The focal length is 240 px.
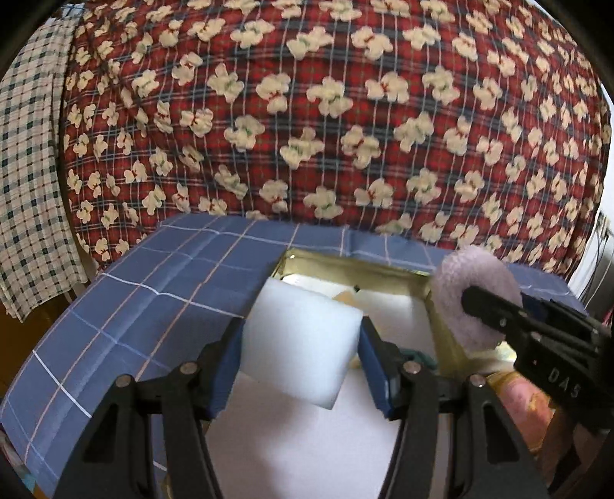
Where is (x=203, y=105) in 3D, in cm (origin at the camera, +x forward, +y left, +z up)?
(34.0, 18.0, 29.5)

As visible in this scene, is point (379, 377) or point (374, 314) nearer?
point (379, 377)

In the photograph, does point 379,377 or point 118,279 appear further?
point 118,279

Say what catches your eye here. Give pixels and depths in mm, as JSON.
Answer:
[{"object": "gold tin", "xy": [418, 280], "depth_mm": 269}, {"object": "white foam block", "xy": [299, 342], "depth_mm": 105}]

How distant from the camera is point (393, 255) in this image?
0.402m

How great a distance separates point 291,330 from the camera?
10.7 cm

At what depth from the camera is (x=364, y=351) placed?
9.9cm

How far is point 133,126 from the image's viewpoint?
15.49 inches

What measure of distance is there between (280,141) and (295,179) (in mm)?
77

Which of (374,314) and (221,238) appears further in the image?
(221,238)

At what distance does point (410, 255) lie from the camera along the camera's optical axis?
1.333 feet

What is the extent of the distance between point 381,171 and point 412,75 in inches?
7.78

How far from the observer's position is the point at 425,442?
0.040 metres

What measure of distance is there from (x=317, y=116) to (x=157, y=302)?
0.371 meters

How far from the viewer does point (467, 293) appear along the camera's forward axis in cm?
12.2

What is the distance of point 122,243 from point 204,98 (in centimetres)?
49.7

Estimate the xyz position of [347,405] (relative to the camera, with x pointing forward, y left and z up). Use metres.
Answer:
(0.168, -0.039, -0.120)

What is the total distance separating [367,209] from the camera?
17.14 inches
